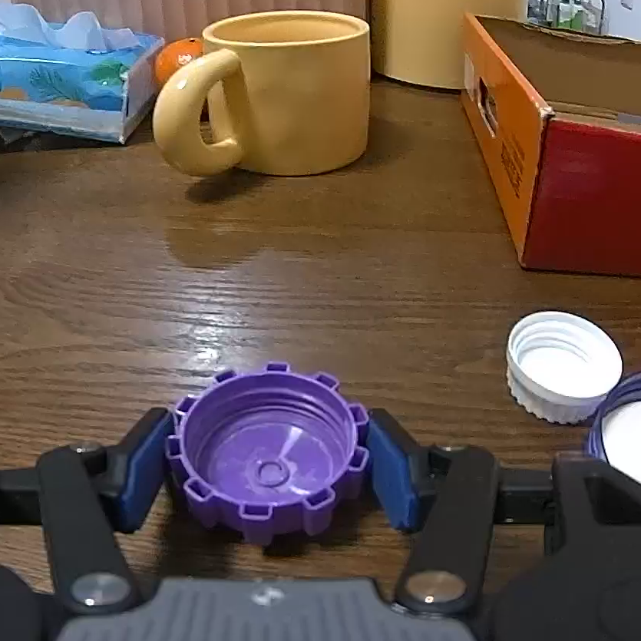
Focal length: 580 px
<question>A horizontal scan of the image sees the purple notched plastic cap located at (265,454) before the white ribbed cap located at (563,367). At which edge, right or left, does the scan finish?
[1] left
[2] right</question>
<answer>[2]</answer>
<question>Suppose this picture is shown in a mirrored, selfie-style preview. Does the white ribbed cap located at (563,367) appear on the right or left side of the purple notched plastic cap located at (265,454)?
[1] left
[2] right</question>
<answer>[1]</answer>
